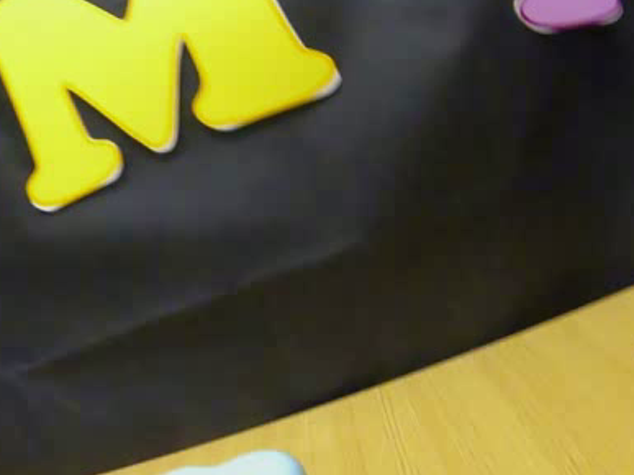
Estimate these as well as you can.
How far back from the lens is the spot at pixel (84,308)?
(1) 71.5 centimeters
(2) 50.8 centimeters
(2) 50.8 centimeters
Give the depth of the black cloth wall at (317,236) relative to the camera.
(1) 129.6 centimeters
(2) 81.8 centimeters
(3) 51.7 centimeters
(3) 51.7 centimeters
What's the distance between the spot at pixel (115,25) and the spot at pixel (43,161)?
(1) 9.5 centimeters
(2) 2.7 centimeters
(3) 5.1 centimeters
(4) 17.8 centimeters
(4) 17.8 centimeters
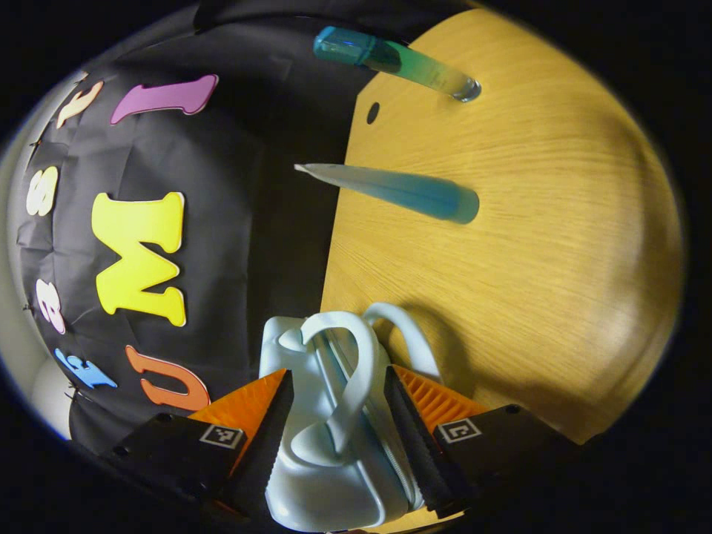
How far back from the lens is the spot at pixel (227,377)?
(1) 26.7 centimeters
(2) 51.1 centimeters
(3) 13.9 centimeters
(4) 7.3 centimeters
(2) 51.1 centimeters
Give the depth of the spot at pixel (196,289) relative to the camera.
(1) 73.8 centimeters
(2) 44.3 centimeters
(2) 44.3 centimeters
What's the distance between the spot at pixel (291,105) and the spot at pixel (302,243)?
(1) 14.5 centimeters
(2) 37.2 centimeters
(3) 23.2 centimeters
(2) 37.2 centimeters
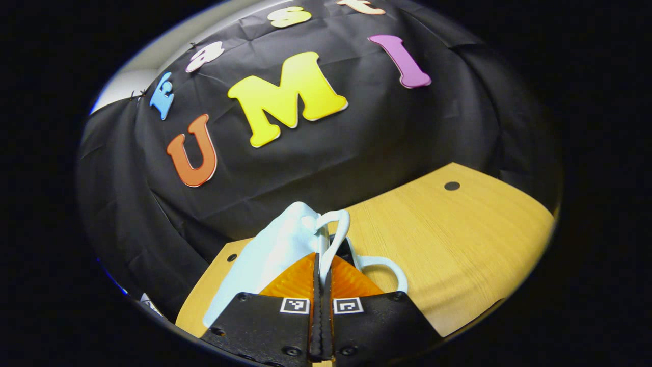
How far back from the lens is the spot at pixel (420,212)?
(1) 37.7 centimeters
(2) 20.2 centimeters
(1) 37.7 centimeters
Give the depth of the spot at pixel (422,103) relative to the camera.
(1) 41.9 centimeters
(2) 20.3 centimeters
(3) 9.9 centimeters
(1) 41.9 centimeters
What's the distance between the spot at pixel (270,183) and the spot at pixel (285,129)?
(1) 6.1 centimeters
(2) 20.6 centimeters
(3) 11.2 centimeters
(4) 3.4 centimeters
(2) 20.6 centimeters
